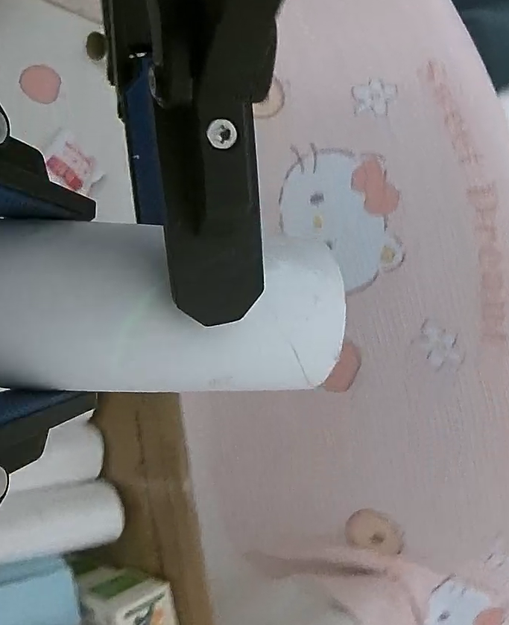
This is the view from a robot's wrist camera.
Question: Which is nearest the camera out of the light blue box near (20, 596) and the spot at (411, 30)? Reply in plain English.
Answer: Depth-wise, of the light blue box near (20, 596) and the spot at (411, 30), the nearer is the light blue box near (20, 596).

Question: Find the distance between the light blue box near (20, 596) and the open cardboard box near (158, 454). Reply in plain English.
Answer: The distance separating the light blue box near (20, 596) and the open cardboard box near (158, 454) is roughly 12.6 cm.

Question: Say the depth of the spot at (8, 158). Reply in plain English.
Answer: Relative to the camera, the spot at (8, 158) sits at a depth of 7.5 cm.

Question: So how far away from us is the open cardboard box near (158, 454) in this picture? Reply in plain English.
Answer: The depth of the open cardboard box near (158, 454) is 26.9 cm.

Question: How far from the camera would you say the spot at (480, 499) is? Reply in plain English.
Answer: The scene depth at the spot at (480, 499) is 42.2 cm.

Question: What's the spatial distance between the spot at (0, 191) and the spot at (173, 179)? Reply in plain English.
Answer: Taking depth into account, the spot at (0, 191) and the spot at (173, 179) are 3.4 cm apart.

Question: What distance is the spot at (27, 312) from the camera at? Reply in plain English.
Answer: Along the camera's viewing axis, the spot at (27, 312) is 8.7 cm out.

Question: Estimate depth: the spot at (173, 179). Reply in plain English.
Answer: The scene depth at the spot at (173, 179) is 7.6 cm.

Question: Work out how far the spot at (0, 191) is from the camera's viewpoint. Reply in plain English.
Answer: The spot at (0, 191) is at a depth of 7.4 cm.

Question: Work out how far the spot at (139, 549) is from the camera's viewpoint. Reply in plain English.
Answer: The z-distance from the camera to the spot at (139, 549) is 27.2 cm.

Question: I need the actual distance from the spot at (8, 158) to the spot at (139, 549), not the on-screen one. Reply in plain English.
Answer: The distance of the spot at (8, 158) from the spot at (139, 549) is about 27.5 cm.

